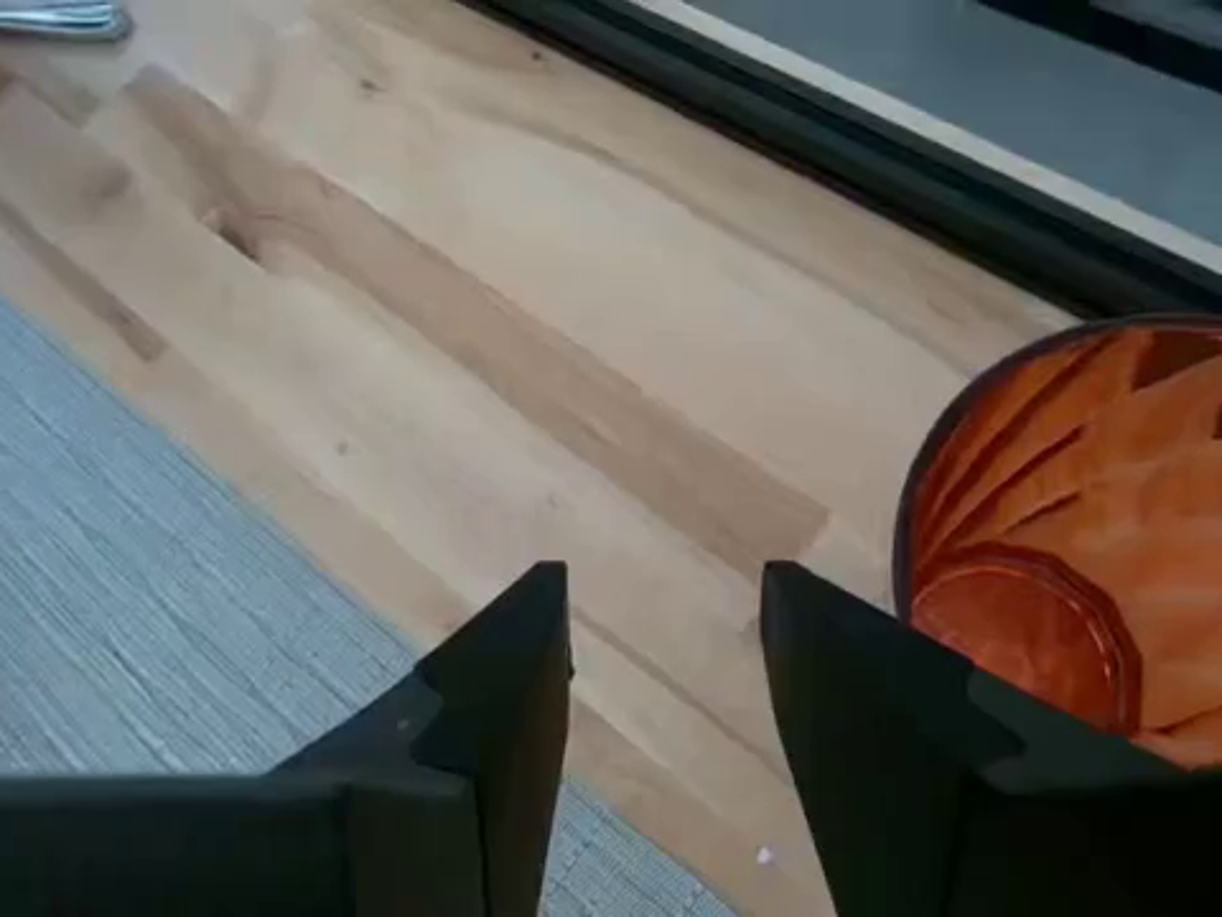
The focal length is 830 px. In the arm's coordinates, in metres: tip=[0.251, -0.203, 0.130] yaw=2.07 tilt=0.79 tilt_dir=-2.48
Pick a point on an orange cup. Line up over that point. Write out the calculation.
Orange cup: at (1174, 551)
Going straight down, the gripper lands at: (712, 721)
Offset right in the image ≈ 0.108 m
Offset up in the image ≈ 0.030 m
Image right, in the arm's axes = (cos(yaw), sin(yaw)) = (cos(2.07), sin(2.07)) = (-0.479, 0.878)
Image up, in the arm's axes = (-sin(yaw), cos(yaw)) = (-0.878, -0.479)
Move = offset right × image right + offset up × image up = 0.108 × (-0.479, 0.878) + 0.030 × (-0.878, -0.479) = (-0.078, 0.080) m
Target = tip + move = (0.251, -0.203) + (-0.078, 0.080) = (0.173, -0.123) m
Distance to move = √((-0.078)² + 0.080²) = 0.112 m
Already lined up (within 0.02 m)? 0.112 ≥ 0.02, so no
